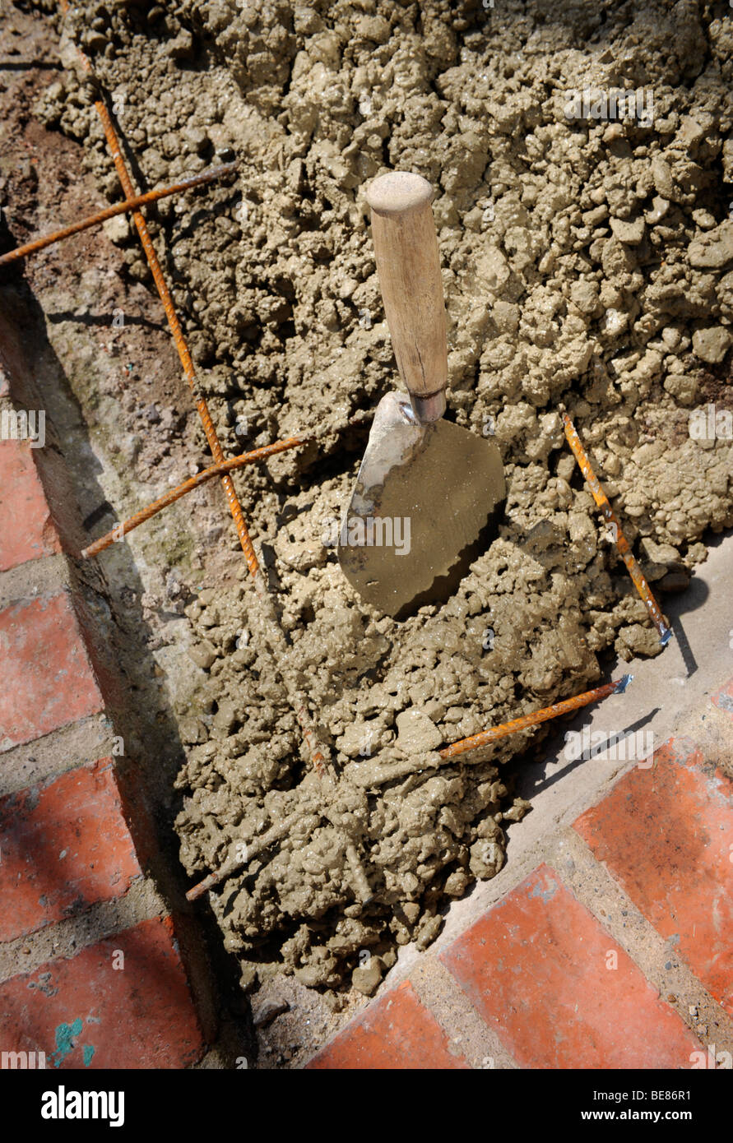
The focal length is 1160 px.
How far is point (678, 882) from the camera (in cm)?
70.2
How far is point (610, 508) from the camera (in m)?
0.809
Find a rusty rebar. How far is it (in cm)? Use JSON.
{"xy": [406, 770], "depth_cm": 75.8}
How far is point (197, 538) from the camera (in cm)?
90.9
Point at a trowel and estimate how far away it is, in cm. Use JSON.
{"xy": [410, 428], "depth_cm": 78.4}
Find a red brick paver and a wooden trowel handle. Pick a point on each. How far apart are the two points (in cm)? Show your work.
Red brick paver: at (563, 987), depth ≈ 70.8 cm
Wooden trowel handle: at (412, 284), depth ≈ 67.9 cm
Offset across the image ≈ 43.3 cm
Depth offset = 70.8 - 67.9 = 2.9 cm
Straight-line distance = sqrt(offset across the image^2 + depth offset^2) = sqrt(43.3^2 + 2.9^2) = 43.4 cm
